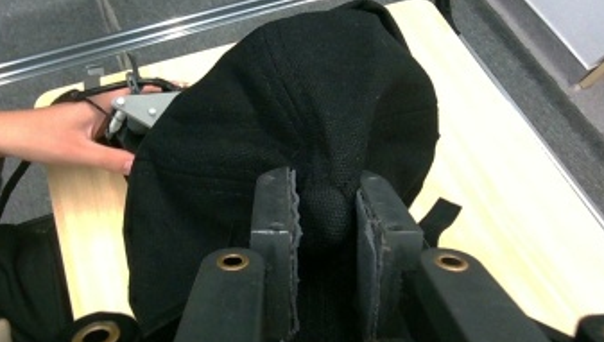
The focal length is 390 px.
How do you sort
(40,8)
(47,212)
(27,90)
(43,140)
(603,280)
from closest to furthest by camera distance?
(43,140), (603,280), (47,212), (27,90), (40,8)

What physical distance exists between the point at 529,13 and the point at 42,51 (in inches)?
66.88

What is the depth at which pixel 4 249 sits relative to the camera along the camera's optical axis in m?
0.455

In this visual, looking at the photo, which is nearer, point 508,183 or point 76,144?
point 76,144

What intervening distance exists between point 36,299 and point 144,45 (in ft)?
3.390

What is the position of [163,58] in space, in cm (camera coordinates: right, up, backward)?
(-45.1, 36.9, -125.5)

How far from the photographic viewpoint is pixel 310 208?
0.104 metres

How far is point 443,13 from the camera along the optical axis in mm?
1386

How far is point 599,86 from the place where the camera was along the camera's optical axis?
4.667ft

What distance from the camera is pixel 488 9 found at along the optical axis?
1.542 metres

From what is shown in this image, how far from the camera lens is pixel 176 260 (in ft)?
0.474

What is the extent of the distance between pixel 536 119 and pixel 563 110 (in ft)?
0.376

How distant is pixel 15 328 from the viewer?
404mm

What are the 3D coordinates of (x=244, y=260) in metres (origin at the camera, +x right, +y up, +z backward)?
(-0.011, -0.017, -0.072)

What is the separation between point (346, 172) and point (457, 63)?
54.8cm

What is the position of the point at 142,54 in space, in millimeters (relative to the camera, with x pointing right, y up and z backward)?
(-524, 383, -1257)

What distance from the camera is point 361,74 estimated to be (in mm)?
136

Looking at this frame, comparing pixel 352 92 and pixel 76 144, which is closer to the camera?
pixel 352 92

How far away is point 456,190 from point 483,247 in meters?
0.074

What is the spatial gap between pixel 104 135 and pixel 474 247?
42.0 cm

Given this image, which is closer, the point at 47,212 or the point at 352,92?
the point at 352,92

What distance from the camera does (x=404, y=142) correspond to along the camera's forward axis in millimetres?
169

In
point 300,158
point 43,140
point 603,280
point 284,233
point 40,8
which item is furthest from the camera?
point 40,8
